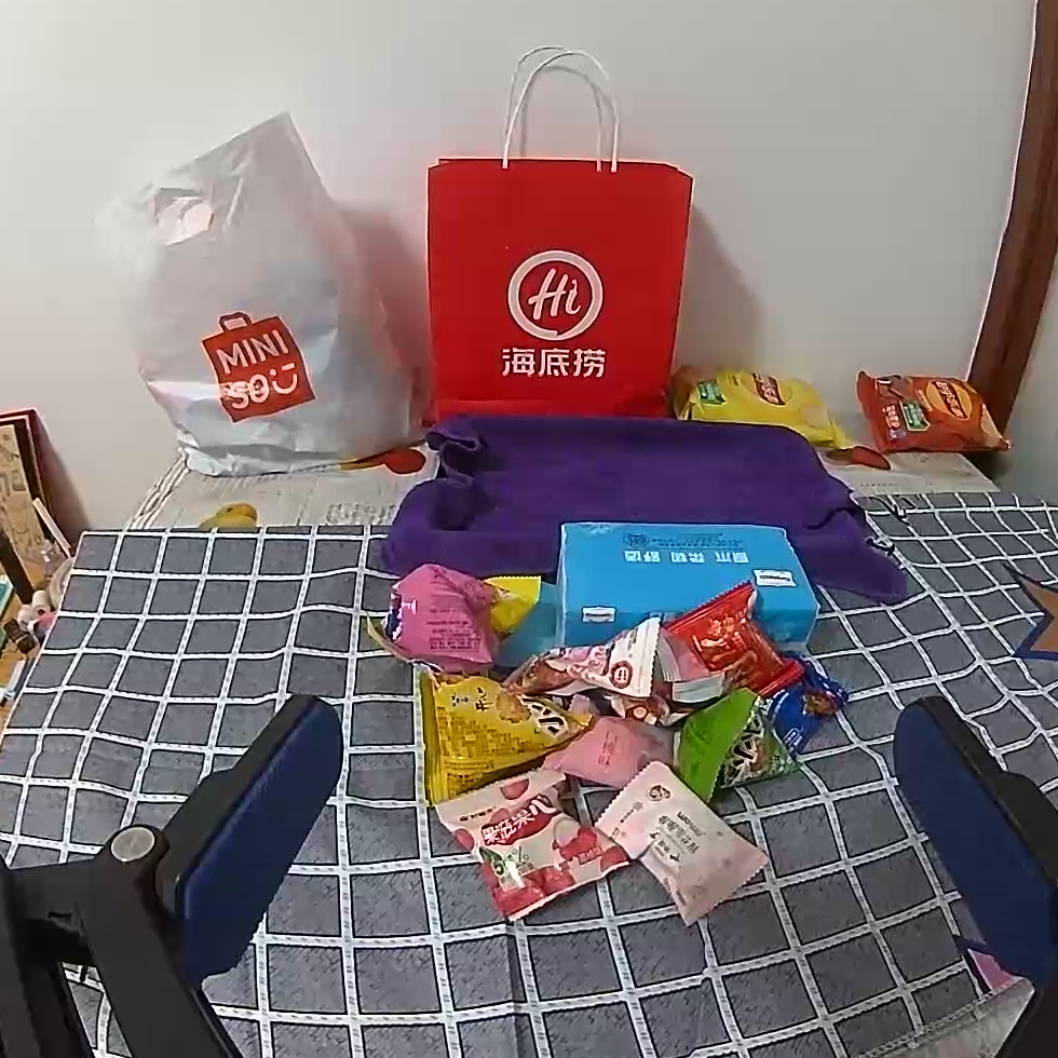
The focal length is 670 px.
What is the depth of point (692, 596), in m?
0.388
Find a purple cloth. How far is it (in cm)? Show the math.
Pixel: (514, 475)
Edges: (413, 490), (862, 516)
Size in the image = √((862 − 413)² + (516 − 490)²) = 450 px
Real size ≈ 35.9 cm
Depth = focal length × real size ÷ size in the image = 670 × 35.9 ÷ 450 = 53.5 cm
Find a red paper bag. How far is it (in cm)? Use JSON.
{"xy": [556, 266], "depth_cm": 55.7}
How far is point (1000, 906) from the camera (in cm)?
6.5
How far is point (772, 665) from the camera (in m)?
0.369
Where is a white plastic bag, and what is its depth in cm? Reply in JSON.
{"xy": [256, 319], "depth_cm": 48.3}
